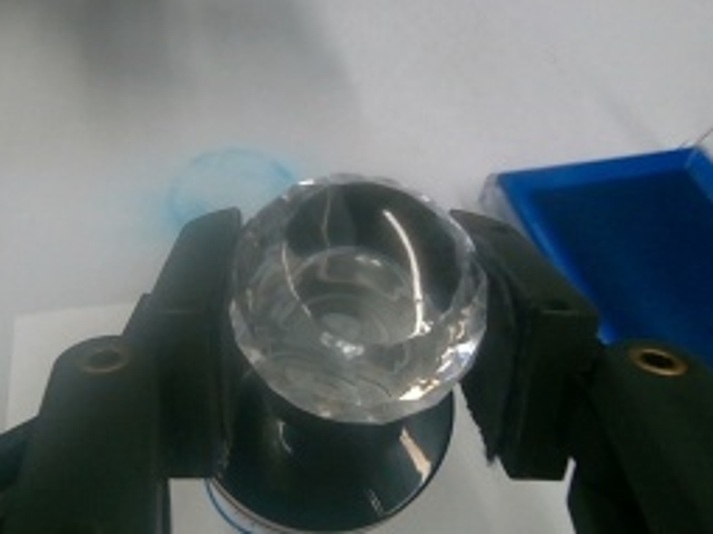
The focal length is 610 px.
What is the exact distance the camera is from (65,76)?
23.6cm

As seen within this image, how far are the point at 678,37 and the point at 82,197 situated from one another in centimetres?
29.0

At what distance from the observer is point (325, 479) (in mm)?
88

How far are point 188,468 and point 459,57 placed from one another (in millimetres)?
249

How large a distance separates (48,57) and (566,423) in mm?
251

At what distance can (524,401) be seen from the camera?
0.244ft

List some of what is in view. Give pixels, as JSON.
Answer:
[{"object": "clear faceted knob", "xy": [353, 289]}]

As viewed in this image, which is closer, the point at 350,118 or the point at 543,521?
the point at 543,521

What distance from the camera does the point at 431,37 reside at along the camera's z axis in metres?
0.28

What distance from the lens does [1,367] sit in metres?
0.16

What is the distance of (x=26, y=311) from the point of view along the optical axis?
0.17 metres

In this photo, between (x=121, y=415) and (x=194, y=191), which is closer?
(x=121, y=415)

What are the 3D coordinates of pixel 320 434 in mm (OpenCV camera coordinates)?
(-5, 23, 85)

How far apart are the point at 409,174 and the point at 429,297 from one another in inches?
6.32

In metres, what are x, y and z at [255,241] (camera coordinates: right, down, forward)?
(-0.013, -0.003, 0.075)

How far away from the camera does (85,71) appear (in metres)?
0.24

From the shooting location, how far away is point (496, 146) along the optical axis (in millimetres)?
247

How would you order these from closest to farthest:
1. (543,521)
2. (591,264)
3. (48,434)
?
1. (48,434)
2. (543,521)
3. (591,264)
